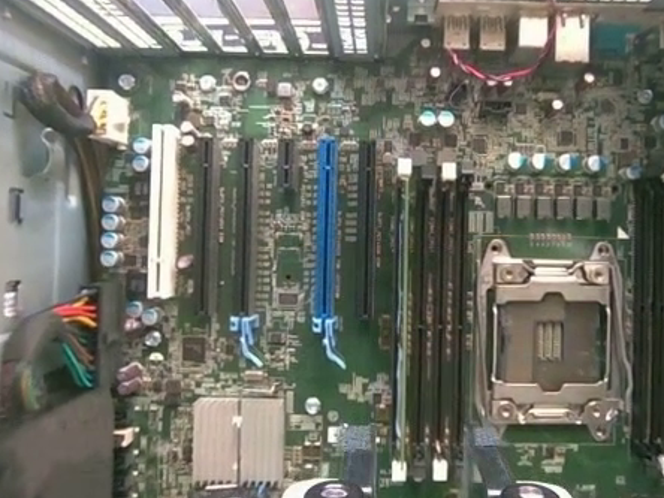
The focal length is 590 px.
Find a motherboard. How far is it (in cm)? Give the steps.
Position in the image: (389, 246)
Edge pixels: (129, 298), (649, 278)
Span in pixels = √((649 - 129)² + (298 - 278)²) = 520 px
Physical span ≈ 26.8 cm
Depth = focal length × physical span / span in pixels = 590 × 26.8 / 520 = 30.4 cm
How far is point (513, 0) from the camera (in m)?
0.274
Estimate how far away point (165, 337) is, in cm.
30.1
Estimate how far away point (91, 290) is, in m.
0.277
